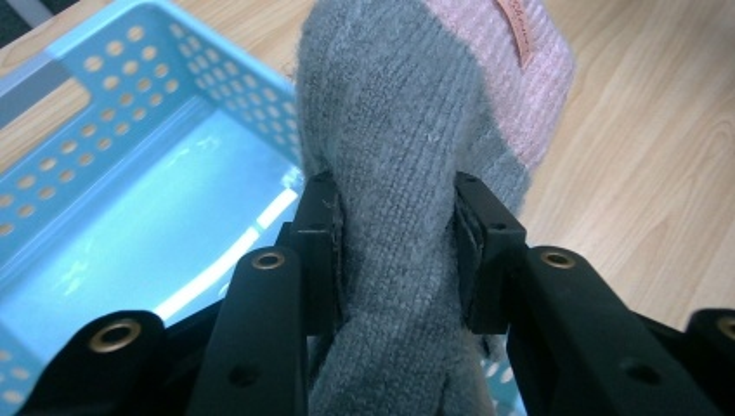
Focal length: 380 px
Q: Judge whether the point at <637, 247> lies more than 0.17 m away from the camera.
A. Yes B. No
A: A
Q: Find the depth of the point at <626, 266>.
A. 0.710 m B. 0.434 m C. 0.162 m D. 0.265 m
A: D
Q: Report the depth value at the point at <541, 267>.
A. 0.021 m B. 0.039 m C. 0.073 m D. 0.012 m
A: C
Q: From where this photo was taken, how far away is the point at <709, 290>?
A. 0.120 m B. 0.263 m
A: B
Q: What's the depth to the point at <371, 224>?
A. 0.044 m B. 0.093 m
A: B
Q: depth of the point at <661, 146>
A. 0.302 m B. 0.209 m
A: A
